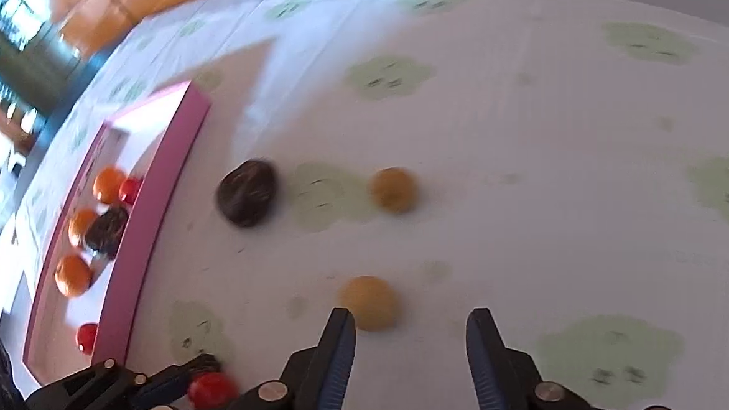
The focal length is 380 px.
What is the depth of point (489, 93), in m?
0.222
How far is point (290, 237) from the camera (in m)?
0.217
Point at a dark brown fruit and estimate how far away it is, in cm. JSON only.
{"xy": [247, 193], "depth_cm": 21.1}
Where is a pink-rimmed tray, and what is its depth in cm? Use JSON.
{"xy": [150, 137], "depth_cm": 32.0}
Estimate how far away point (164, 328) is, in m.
0.212
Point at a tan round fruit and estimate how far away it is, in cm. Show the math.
Position in the image: (371, 300)
Edges: (351, 279), (391, 327)
Span in pixels = sqrt((391 - 351)^2 + (327 - 279)^2) = 62 px
Actual span: about 2.9 cm
Depth = focal length * actual span / span in pixels = 380 * 2.9 / 62 = 17.8 cm
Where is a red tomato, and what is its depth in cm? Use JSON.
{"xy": [212, 390], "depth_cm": 16.7}
